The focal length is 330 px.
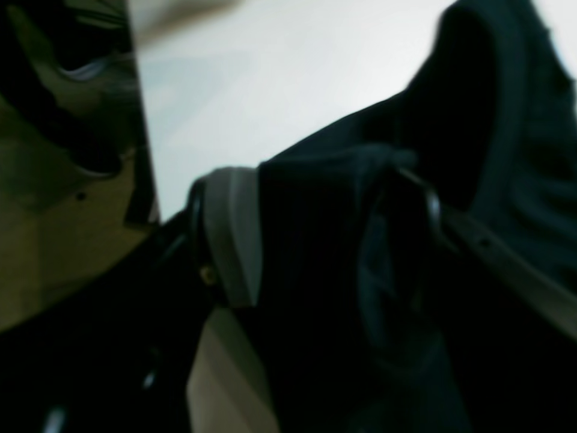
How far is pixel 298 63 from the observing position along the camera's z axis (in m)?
0.235

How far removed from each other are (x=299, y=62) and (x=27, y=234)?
103.6 cm

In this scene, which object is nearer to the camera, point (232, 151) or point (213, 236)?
point (213, 236)

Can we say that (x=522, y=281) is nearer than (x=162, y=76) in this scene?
Yes

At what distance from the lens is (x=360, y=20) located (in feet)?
0.813

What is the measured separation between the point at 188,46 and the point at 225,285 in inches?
8.01

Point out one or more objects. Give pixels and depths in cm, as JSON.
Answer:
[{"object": "T-shirt", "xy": [569, 210], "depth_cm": 18.2}]

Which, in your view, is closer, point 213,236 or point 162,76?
point 213,236

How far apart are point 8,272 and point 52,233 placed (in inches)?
5.64

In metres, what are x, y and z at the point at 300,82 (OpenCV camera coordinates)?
(0.009, -0.094, 0.231)

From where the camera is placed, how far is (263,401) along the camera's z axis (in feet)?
0.551

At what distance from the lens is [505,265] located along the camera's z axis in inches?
2.49

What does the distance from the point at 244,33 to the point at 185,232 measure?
0.670 feet

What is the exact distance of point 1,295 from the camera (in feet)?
3.064

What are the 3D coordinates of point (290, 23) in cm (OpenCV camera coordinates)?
(0.2, -14.2, 24.3)

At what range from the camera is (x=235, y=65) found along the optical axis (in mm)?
231

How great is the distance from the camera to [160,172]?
0.211 m

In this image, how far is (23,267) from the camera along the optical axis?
950mm
